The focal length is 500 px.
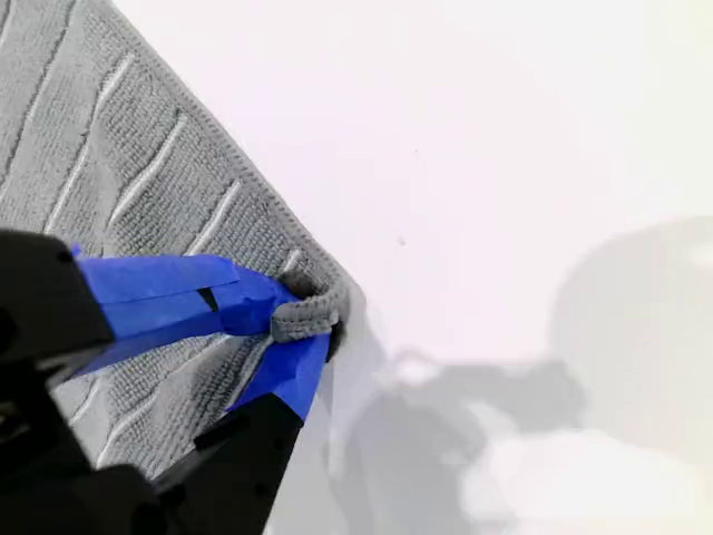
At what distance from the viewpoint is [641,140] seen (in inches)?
4.31

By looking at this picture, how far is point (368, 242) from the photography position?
0.463 feet

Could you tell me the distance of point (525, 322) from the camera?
5.00 inches

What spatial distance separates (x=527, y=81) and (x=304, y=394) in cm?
9.0

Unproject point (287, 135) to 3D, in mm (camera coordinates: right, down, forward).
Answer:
(-21, -38, 146)

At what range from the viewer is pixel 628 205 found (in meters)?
0.113

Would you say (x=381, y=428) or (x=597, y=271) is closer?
(x=597, y=271)

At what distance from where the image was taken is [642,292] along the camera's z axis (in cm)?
11.5

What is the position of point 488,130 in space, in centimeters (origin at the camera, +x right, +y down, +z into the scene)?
(3.1, -3.3, 12.2)

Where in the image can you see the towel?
(124, 167)

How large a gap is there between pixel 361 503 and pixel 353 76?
12.6 cm

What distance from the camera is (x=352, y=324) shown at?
148 mm

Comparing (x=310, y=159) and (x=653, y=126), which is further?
(x=310, y=159)

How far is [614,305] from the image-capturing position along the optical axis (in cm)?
11.8

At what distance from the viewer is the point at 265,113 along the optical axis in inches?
5.80

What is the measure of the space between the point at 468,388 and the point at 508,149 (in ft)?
0.207

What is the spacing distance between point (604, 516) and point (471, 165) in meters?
0.094
